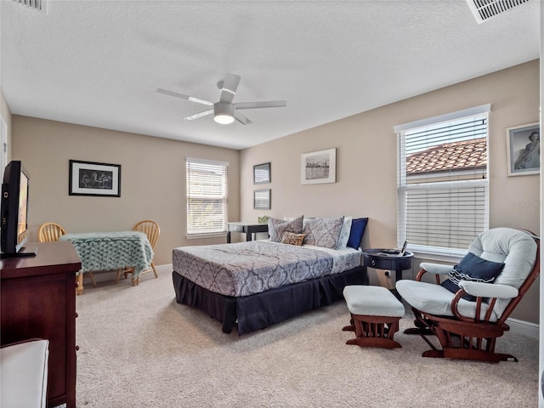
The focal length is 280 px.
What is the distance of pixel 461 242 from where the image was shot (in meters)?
3.09

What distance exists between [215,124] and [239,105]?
1740 mm

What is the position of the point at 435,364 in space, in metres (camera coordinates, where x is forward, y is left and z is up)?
(2.14, -1.24, -1.21)

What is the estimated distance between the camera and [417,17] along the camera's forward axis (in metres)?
2.03

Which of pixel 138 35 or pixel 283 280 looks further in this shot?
pixel 283 280

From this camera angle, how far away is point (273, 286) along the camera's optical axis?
2840mm

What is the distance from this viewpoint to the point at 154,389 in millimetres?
1852

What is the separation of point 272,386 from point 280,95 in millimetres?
2925

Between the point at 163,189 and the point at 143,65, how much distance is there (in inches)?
118

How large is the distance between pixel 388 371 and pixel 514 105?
2.69 metres

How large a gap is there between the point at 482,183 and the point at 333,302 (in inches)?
82.4

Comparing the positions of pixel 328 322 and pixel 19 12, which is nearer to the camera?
pixel 19 12

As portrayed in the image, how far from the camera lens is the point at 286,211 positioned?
5.24m

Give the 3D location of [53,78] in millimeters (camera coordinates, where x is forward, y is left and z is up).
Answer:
(2891, 2239, 1283)

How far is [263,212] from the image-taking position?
580 cm

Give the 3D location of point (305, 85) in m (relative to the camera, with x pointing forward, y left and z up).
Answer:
(3.10, -0.37, 1.30)

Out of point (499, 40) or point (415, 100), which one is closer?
point (499, 40)

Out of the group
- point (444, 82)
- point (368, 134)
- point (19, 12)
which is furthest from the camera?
point (368, 134)

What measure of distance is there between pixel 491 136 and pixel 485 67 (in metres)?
0.67

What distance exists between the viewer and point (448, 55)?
253 cm

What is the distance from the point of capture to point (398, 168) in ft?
11.8

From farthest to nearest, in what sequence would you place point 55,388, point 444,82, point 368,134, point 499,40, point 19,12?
1. point 368,134
2. point 444,82
3. point 499,40
4. point 19,12
5. point 55,388

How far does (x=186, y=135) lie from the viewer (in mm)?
5145
